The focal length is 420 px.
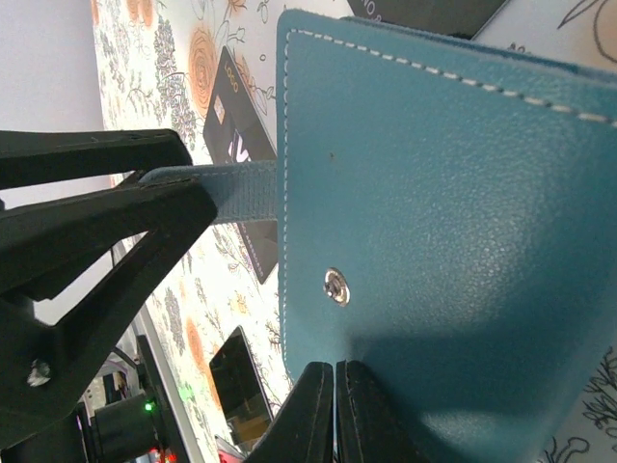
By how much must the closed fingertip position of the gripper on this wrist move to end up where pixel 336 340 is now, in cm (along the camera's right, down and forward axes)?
(-0.1, -0.9, 0.2)

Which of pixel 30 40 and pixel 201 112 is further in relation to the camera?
pixel 30 40

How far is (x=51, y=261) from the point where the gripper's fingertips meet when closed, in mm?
72

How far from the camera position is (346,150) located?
0.076m

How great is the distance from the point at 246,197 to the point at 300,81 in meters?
0.047

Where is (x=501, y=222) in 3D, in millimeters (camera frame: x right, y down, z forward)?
(26, -1, 54)

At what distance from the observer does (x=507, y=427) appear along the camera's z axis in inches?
2.48

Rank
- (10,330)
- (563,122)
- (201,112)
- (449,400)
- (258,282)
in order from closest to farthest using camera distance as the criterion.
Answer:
(563,122) < (449,400) < (10,330) < (258,282) < (201,112)

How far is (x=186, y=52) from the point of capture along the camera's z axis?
21.2 cm

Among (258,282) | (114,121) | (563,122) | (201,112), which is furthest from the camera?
(114,121)

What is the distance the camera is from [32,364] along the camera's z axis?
115 millimetres

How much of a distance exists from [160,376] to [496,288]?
475 mm

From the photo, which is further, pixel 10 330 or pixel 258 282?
pixel 258 282

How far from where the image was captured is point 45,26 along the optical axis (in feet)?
1.531

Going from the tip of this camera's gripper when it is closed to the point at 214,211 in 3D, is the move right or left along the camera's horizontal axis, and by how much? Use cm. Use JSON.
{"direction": "left", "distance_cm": 3.4}

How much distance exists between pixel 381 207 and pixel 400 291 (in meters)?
0.016

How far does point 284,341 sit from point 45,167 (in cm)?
8.2

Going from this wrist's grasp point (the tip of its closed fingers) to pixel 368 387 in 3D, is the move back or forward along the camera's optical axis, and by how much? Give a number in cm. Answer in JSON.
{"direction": "back", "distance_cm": 1.9}

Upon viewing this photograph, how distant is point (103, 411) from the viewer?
43.8cm

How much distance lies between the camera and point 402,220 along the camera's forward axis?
0.226 ft

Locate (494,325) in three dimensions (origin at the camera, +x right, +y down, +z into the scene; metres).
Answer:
(0.027, 0.014, 0.059)

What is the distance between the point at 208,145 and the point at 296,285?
0.121m

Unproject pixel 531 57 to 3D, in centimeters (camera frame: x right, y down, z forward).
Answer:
(3.4, -2.7, 6.1)

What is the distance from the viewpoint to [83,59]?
0.501 meters

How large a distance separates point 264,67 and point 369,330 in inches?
3.99

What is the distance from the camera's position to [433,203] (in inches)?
2.46
